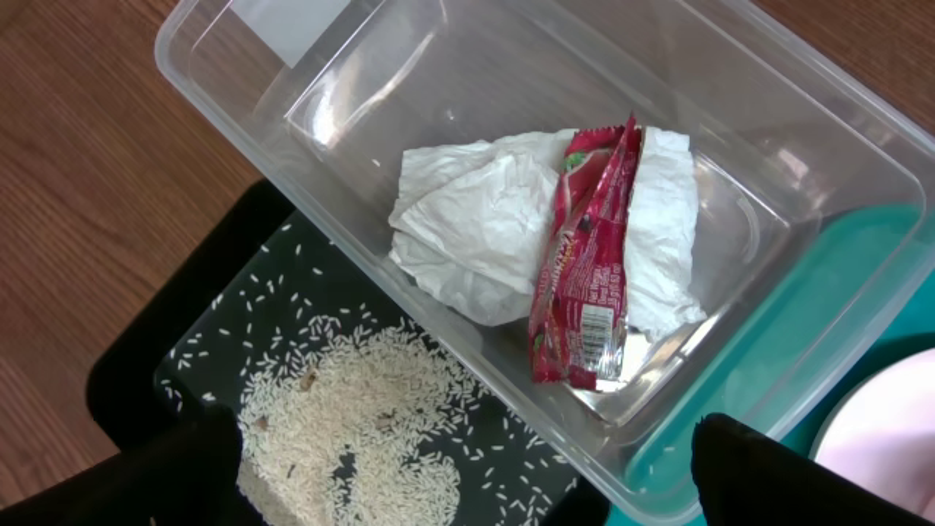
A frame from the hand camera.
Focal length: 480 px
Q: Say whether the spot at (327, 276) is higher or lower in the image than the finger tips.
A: The spot at (327, 276) is higher in the image.
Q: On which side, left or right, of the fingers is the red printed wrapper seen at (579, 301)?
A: The red printed wrapper seen at (579, 301)? right.
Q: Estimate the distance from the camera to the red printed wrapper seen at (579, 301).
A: About 24.0 centimetres.
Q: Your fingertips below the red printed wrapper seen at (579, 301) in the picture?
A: Yes.
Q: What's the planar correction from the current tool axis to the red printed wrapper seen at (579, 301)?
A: Go 5.6 centimetres right and 5.0 centimetres down.
